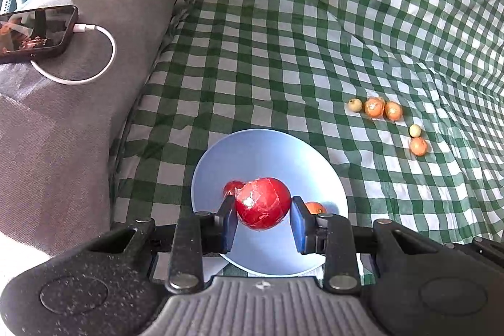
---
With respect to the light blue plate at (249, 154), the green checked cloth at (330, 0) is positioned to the right in the frame.
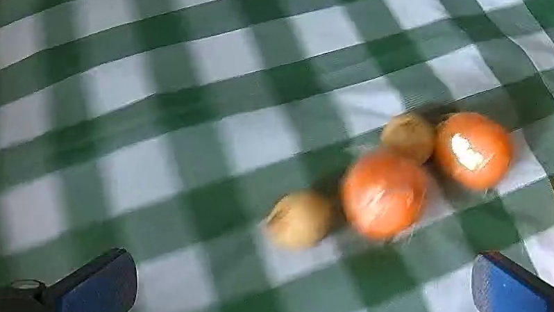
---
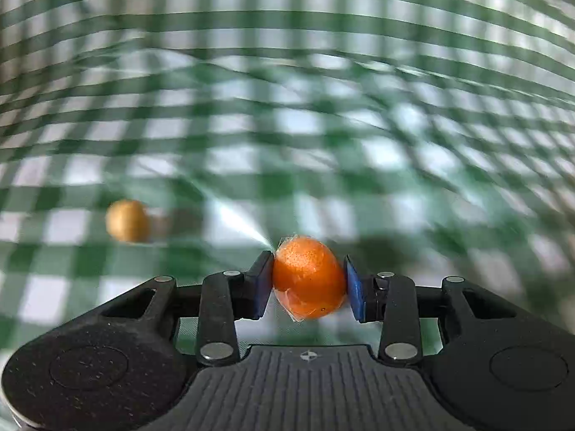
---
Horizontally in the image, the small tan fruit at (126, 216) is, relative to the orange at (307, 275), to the left.
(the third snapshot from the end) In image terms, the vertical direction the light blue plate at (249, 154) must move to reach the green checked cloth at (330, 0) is up.
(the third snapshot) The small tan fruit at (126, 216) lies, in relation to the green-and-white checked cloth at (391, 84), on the left side of it in the image.
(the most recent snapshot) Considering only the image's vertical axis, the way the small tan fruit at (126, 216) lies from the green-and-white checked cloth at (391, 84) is down.
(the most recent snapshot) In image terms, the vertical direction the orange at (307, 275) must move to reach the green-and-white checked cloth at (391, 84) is up.
